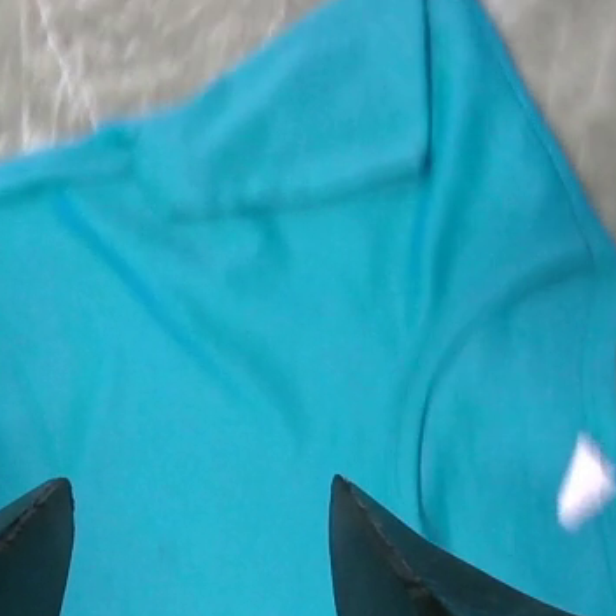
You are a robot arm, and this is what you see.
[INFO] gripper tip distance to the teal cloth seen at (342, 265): 0.203 meters
